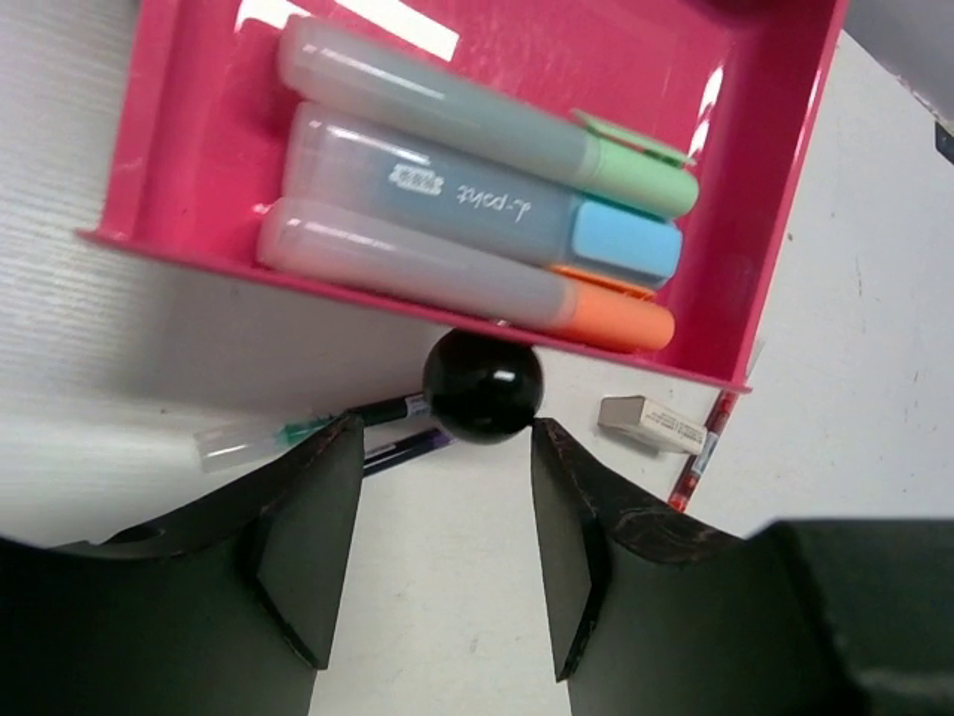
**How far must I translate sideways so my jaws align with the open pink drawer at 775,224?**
Roughly 0.093 metres right for the open pink drawer at 775,224.

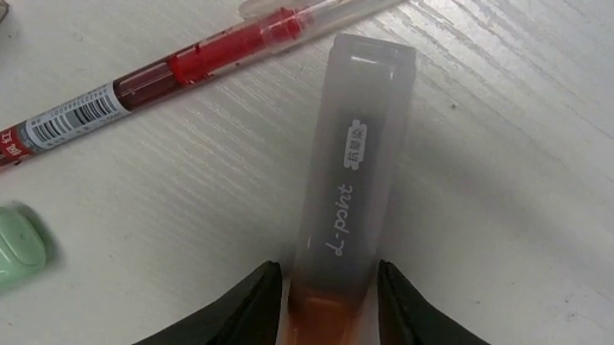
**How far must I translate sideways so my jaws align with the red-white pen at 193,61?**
Roughly 0.036 metres left for the red-white pen at 193,61.

